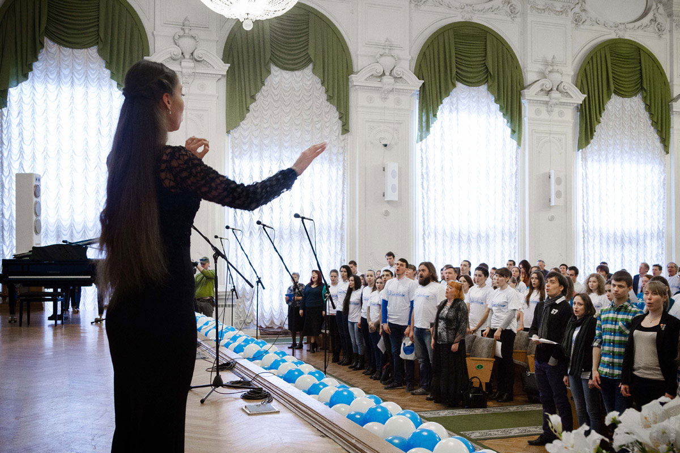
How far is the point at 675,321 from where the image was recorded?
4.18 metres

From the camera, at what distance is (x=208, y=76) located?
11.5 metres

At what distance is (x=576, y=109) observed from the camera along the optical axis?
539 inches

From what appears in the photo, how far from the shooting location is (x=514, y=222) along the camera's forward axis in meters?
13.5

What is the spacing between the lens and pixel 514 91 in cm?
1326

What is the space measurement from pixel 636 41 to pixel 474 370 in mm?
10895

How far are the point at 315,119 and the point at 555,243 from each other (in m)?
6.16

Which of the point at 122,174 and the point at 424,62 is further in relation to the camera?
the point at 424,62

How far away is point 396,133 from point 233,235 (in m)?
4.10

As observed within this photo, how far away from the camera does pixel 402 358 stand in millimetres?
7828

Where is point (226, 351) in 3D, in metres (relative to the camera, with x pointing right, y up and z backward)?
(-1.04, -1.15, -5.38)

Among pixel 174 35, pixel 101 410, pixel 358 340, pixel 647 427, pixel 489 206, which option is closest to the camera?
pixel 647 427

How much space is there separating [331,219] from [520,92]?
5.26 meters

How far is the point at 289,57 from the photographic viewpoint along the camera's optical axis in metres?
12.1

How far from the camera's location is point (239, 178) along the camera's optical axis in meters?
11.8

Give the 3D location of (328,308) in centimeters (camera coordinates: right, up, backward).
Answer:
(-20, -143, -1017)

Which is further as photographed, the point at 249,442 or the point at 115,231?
the point at 249,442

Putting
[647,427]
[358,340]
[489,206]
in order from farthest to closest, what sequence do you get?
[489,206] > [358,340] > [647,427]

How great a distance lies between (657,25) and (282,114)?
31.3 feet

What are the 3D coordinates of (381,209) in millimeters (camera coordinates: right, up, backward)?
(888, 369, -12469)

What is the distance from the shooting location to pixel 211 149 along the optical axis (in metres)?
11.6

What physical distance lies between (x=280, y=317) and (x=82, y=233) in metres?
4.14

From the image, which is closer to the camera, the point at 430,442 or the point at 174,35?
the point at 430,442
